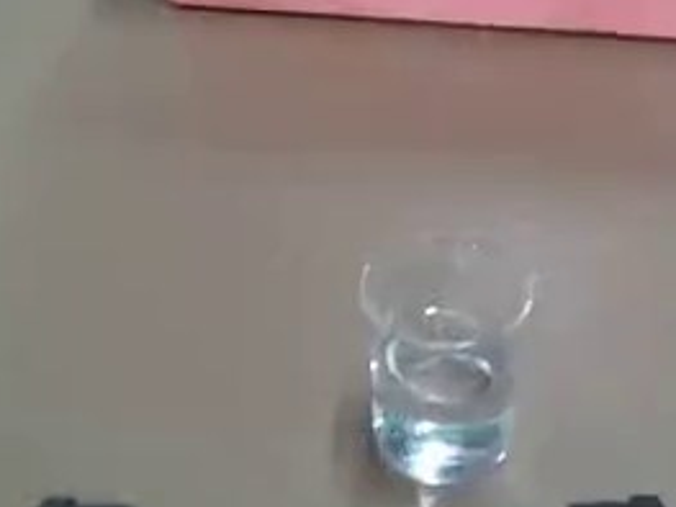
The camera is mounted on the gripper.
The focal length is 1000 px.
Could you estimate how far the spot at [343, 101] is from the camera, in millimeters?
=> 379 millimeters
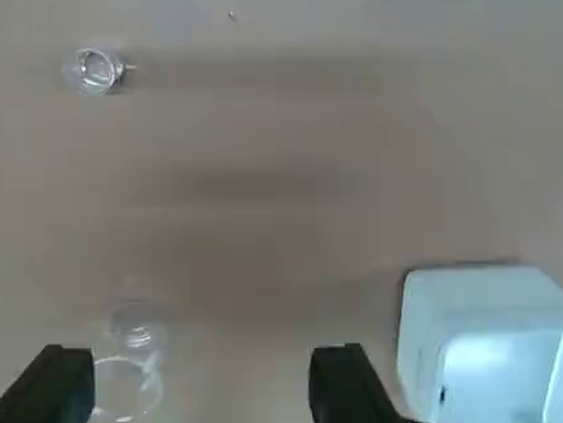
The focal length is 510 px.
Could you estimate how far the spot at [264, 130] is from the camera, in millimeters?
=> 474 millimeters
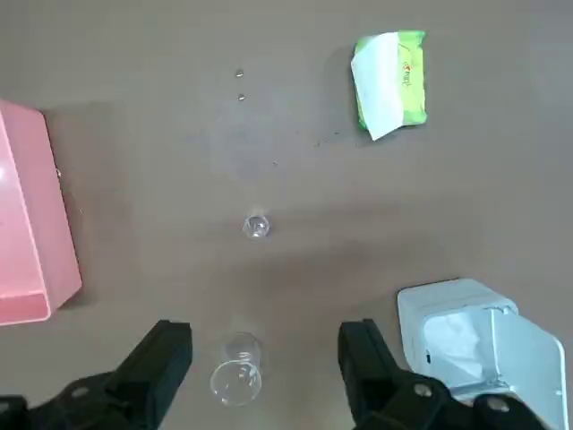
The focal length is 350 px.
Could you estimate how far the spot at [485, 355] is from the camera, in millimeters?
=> 546 millimeters
